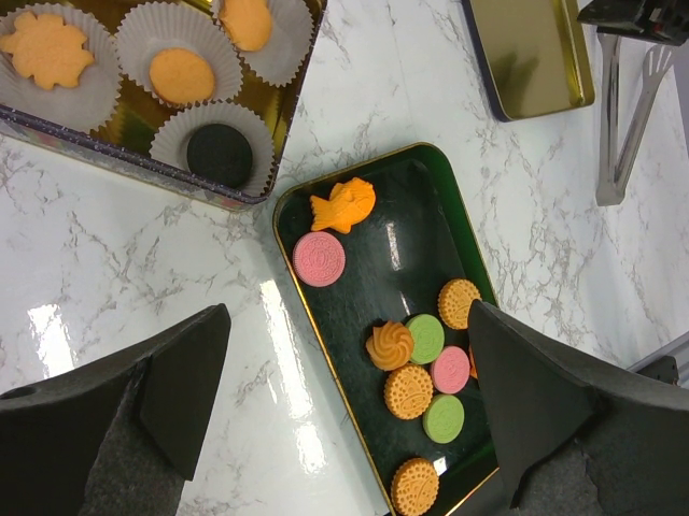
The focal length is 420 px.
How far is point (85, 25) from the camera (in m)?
0.255
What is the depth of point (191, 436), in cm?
11.5
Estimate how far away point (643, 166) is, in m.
0.583
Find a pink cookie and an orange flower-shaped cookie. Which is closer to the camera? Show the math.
Pink cookie: pixel (319, 253), depth ≈ 33.7 cm
Orange flower-shaped cookie: pixel (46, 51), depth ≈ 24.5 cm
Compare the depths: 24.5 < 33.7
Closer: orange flower-shaped cookie
